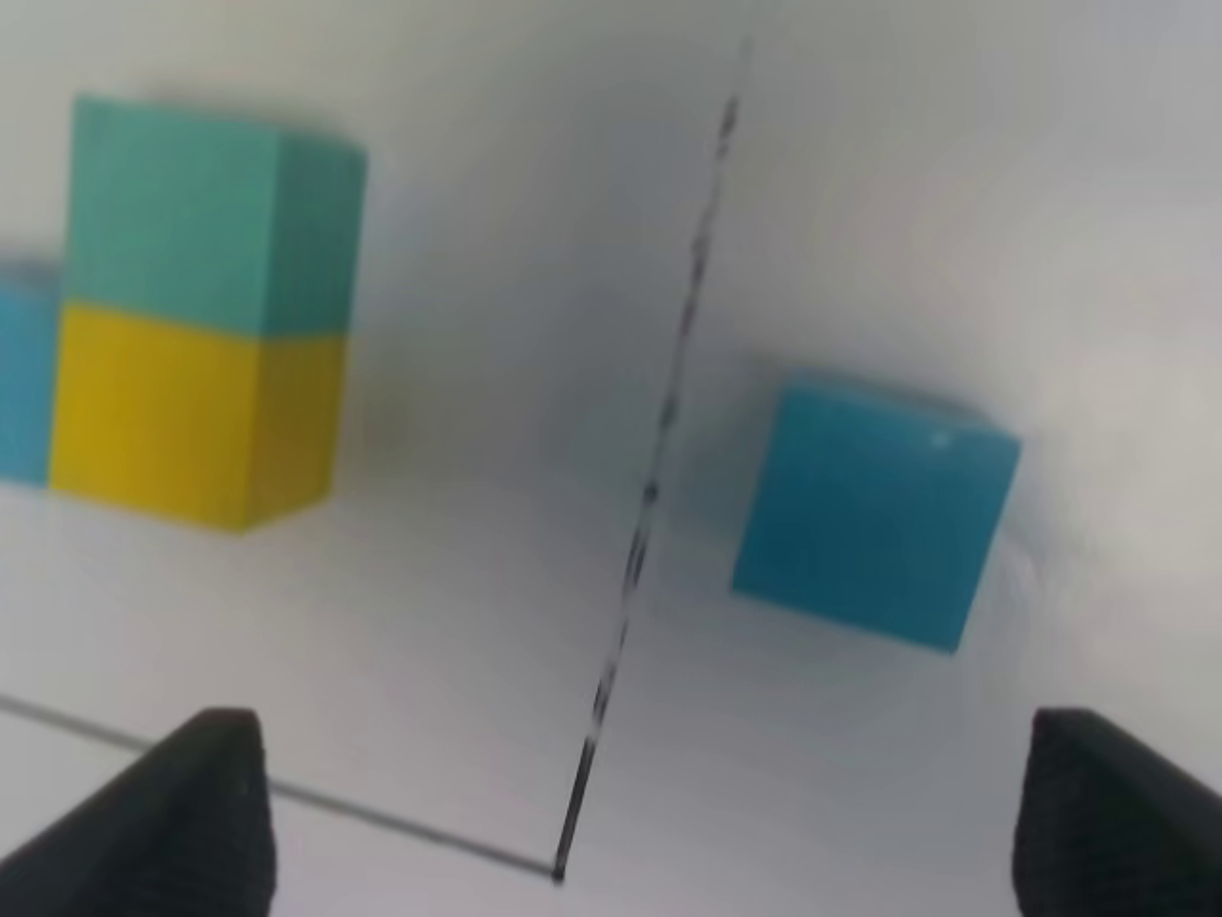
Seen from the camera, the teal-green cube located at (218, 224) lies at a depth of 20cm.
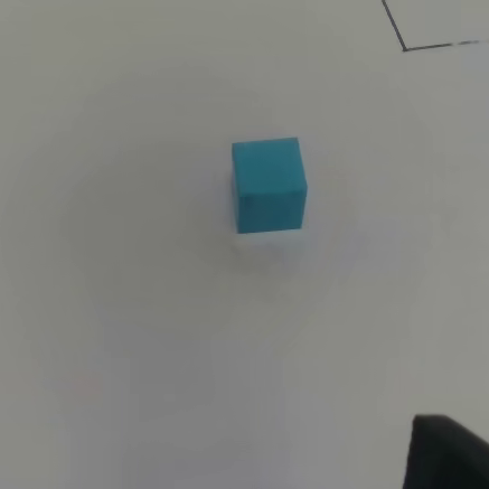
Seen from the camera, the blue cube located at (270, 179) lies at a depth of 39cm.
